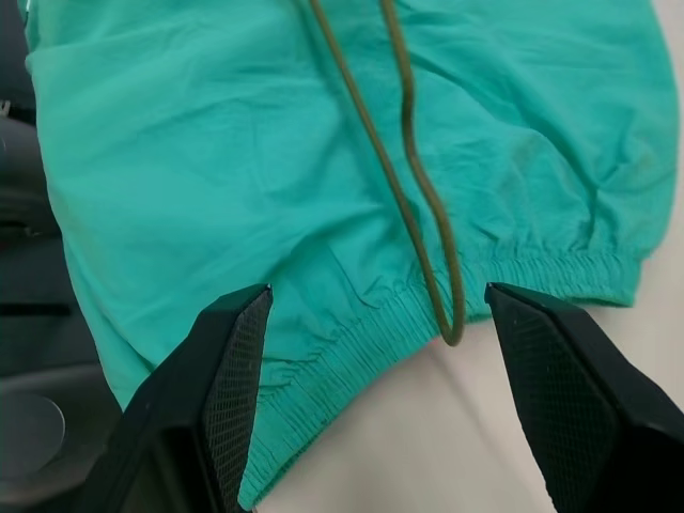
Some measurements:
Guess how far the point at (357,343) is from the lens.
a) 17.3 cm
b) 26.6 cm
a)
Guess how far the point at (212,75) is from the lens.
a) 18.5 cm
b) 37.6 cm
a)
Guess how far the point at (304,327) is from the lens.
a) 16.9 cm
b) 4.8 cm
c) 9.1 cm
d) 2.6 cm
a)
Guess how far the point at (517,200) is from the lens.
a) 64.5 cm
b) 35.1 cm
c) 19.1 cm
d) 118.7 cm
c)
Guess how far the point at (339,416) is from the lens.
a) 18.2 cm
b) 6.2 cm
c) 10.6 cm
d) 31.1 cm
a)
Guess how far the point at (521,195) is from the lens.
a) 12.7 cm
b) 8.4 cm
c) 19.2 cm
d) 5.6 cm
c)
